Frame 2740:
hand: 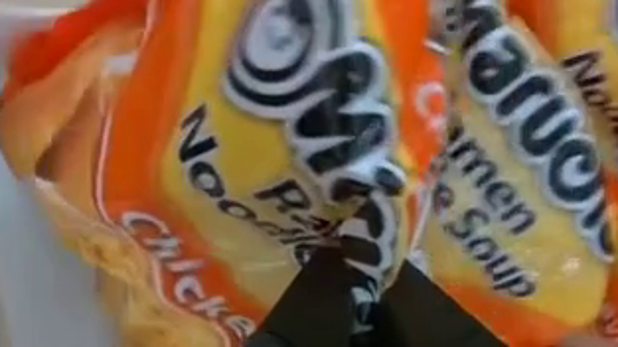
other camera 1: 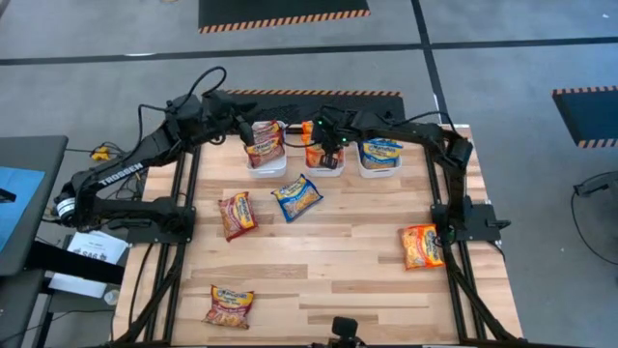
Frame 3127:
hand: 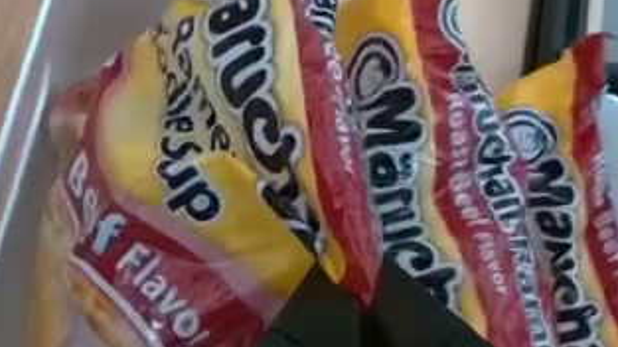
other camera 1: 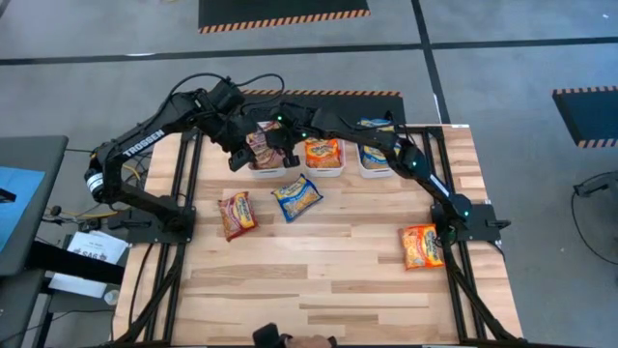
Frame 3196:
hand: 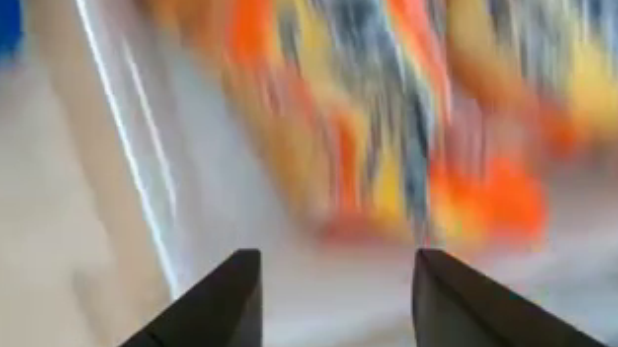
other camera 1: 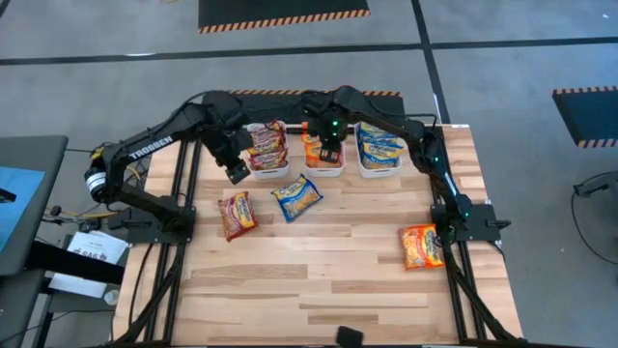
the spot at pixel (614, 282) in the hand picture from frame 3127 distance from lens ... 17.9 cm.
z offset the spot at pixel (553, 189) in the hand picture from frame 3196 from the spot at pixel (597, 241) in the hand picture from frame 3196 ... 3.4 cm.
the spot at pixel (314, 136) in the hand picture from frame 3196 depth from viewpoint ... 20.0 cm.
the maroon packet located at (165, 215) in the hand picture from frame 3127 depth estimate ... 12.4 cm.
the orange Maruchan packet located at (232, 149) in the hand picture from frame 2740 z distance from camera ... 10.0 cm.
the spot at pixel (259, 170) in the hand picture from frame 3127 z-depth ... 11.7 cm.
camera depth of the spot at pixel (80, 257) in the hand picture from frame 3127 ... 13.3 cm.
